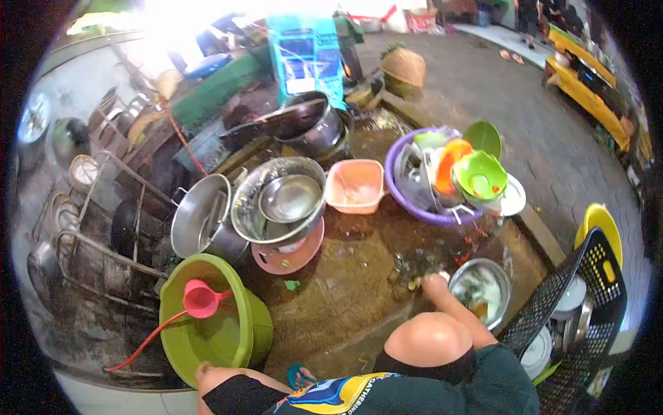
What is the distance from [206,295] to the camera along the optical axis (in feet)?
2.01

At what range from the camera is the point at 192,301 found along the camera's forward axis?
0.58m

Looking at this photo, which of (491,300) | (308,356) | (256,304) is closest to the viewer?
(491,300)

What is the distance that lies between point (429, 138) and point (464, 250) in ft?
1.45

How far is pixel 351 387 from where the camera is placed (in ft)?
0.72

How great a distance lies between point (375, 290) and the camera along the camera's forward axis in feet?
2.33

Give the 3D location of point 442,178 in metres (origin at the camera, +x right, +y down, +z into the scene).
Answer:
(0.347, -0.100, 0.614)

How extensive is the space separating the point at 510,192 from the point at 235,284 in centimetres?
90.2

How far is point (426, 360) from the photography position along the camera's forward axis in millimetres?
226

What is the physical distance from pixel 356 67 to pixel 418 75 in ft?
1.39

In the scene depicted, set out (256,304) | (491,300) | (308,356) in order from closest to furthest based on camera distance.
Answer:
(491,300), (308,356), (256,304)

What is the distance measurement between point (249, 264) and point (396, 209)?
0.67 metres

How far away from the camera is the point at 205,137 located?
1.06 meters

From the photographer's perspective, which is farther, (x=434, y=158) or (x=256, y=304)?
(x=256, y=304)

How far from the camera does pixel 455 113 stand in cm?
104.5

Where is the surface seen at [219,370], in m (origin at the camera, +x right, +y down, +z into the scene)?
(-0.260, 0.363, 0.321)

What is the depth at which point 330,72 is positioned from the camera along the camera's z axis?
1.00 m

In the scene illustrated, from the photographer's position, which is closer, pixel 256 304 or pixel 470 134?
pixel 470 134

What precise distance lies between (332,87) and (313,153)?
463 mm

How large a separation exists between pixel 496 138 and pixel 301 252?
0.86m

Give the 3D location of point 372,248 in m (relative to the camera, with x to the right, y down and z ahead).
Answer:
(0.142, 0.145, 0.788)

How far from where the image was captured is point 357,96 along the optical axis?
113.0 centimetres
